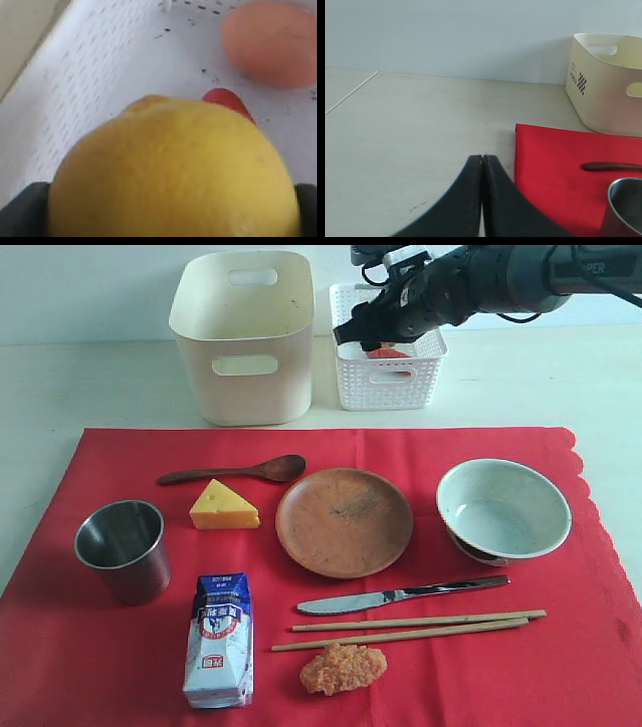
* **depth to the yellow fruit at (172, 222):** 0.085 metres
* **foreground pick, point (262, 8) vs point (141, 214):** point (141, 214)
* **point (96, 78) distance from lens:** 0.220 metres
